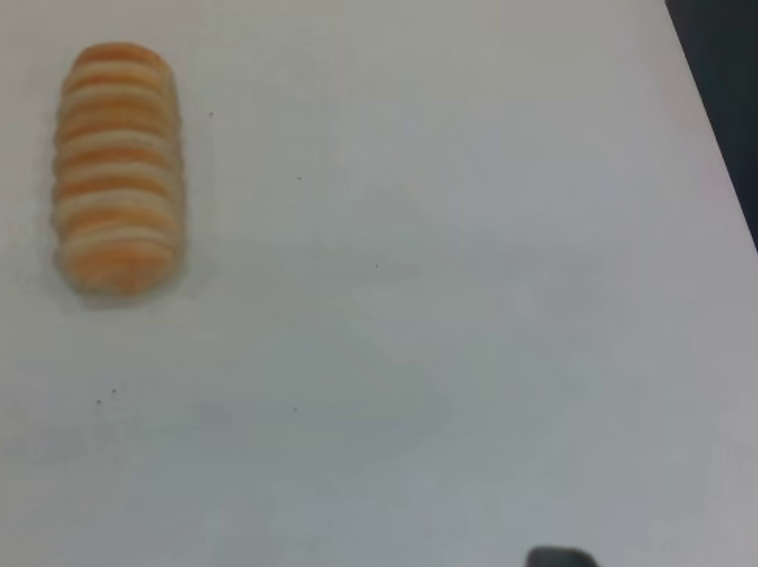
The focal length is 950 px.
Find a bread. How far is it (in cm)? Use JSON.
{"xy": [119, 170], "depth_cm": 46.3}
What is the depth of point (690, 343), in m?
0.490
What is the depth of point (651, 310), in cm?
49.7
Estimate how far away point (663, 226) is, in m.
0.520
